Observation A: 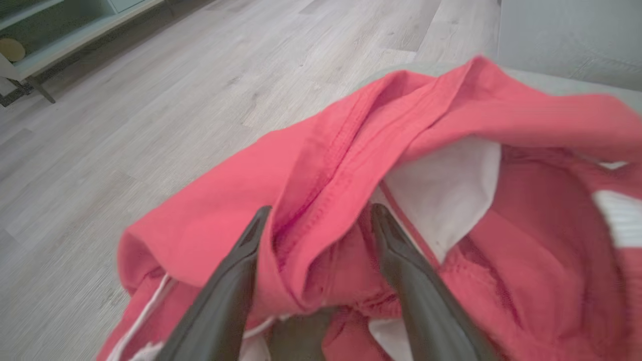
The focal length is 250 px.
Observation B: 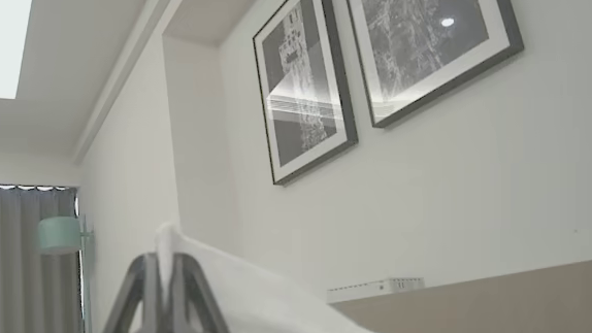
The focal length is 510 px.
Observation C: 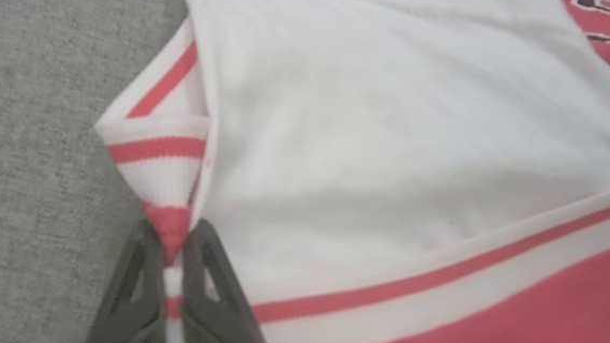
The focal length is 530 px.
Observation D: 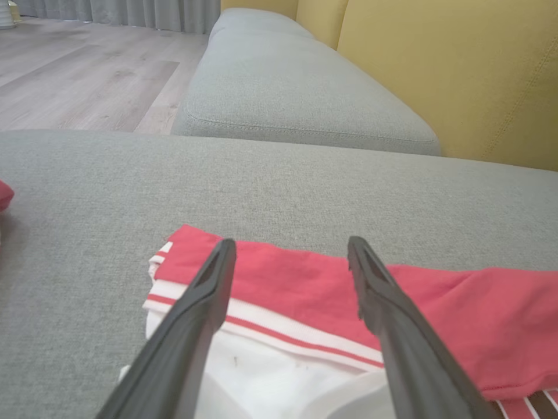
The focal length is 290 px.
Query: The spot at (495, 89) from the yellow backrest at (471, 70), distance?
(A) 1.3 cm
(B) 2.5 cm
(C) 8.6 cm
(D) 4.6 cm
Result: C
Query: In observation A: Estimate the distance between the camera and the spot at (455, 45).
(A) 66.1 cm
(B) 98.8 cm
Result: B
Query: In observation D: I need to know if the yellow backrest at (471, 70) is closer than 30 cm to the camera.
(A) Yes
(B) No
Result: B
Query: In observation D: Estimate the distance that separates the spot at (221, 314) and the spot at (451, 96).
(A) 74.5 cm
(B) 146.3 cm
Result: A
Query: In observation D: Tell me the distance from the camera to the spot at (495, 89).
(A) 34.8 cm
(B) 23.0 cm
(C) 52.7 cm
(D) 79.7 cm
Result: C
